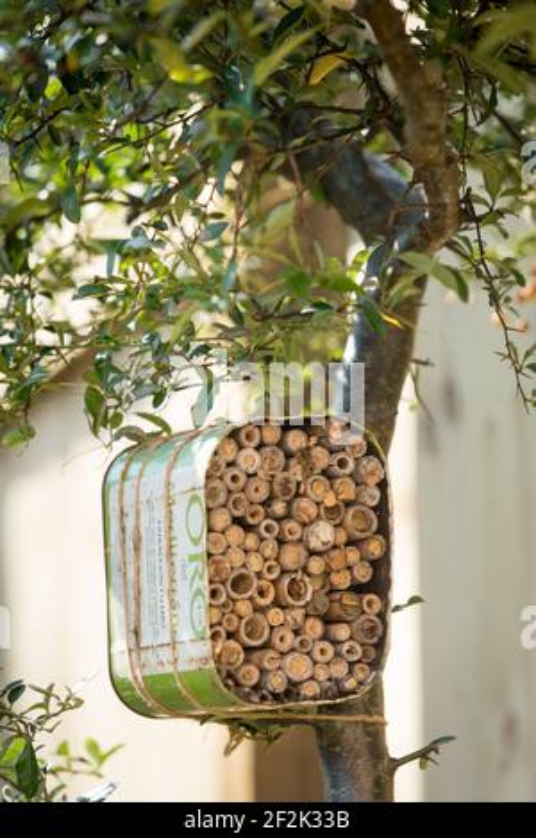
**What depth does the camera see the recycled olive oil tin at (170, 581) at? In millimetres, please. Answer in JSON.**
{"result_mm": 1397}

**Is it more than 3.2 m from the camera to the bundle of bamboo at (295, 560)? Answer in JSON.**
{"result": false}

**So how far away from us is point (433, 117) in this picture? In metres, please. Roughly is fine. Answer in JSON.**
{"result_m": 1.31}

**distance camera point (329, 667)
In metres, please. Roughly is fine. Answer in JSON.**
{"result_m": 1.44}

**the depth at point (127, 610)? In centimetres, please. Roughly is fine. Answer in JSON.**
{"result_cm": 143}

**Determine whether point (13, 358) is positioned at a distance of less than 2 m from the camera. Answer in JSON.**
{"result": true}

